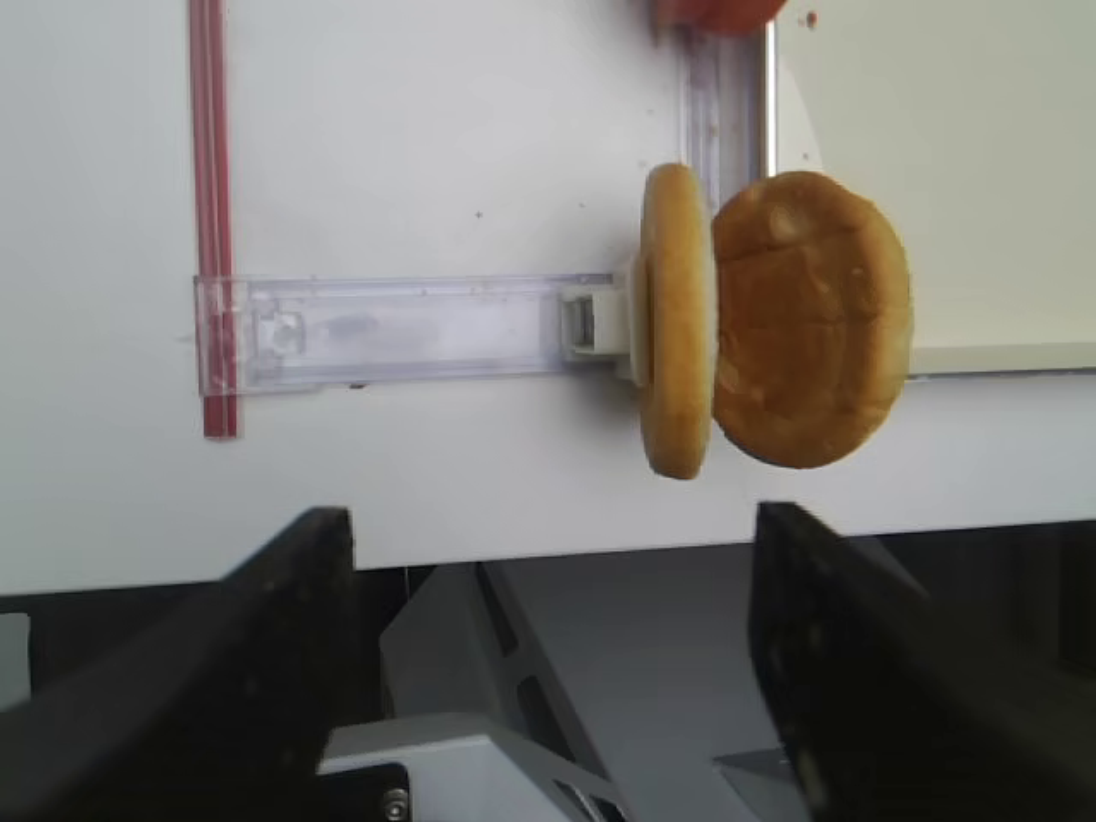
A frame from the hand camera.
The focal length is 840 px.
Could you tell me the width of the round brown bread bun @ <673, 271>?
0.018 meters
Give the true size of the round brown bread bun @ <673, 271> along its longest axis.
0.085 meters
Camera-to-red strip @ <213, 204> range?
0.276 meters
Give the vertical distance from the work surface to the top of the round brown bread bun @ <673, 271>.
0.100 meters
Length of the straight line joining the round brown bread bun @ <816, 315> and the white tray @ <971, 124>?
0.147 meters
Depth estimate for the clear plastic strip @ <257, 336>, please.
0.280 meters
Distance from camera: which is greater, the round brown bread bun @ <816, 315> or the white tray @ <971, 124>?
The white tray
